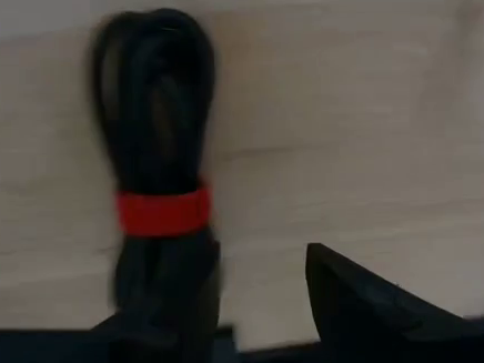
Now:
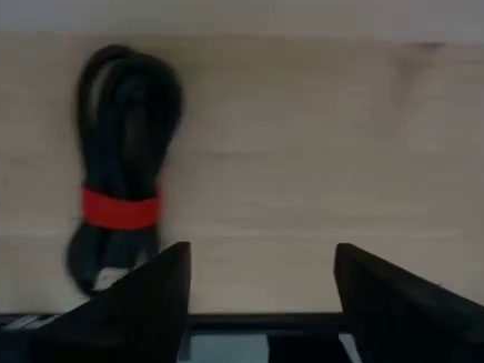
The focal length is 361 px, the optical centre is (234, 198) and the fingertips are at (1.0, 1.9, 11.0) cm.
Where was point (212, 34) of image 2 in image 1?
[240, 2]
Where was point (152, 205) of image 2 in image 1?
[200, 204]
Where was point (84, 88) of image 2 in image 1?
[98, 67]
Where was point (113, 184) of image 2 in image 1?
[152, 182]
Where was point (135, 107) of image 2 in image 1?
[159, 79]
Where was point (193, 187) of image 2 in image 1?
[237, 194]
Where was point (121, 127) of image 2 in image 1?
[146, 108]
